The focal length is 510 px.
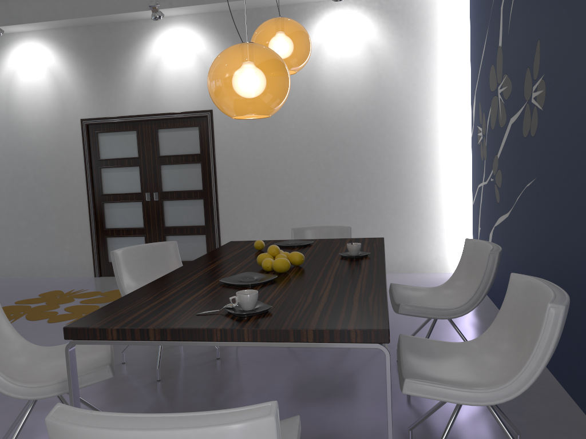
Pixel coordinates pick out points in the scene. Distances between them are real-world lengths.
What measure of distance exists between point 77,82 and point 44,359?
16.4 feet

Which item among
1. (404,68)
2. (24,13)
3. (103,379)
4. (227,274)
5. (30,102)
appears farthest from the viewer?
(30,102)

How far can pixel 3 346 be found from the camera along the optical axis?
2.28m

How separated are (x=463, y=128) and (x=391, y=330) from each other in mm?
2816

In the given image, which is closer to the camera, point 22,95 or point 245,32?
point 245,32

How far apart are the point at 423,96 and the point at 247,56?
164 inches

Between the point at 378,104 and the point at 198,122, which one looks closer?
the point at 378,104

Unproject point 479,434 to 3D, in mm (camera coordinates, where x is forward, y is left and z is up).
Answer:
(2404, -885, -1021)

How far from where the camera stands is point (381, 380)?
3.06 meters

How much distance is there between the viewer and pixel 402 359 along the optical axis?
2.13m

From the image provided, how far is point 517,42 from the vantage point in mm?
3549

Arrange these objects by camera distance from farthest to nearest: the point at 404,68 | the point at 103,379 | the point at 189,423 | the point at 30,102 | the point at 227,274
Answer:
1. the point at 30,102
2. the point at 404,68
3. the point at 227,274
4. the point at 103,379
5. the point at 189,423

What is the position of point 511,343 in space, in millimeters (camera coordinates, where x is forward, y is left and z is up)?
(2072, -892, -506)

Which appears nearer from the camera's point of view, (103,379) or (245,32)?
(103,379)

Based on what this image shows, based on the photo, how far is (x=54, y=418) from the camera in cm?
108

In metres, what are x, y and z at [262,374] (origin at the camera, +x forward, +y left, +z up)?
(3.24, 0.20, -0.99)

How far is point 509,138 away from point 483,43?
129 centimetres

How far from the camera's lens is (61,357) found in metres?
2.39

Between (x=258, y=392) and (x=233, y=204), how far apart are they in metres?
3.54

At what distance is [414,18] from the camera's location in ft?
18.7

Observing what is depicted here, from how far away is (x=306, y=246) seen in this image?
3357 mm

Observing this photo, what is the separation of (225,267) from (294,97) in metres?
3.69

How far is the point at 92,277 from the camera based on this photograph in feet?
21.9
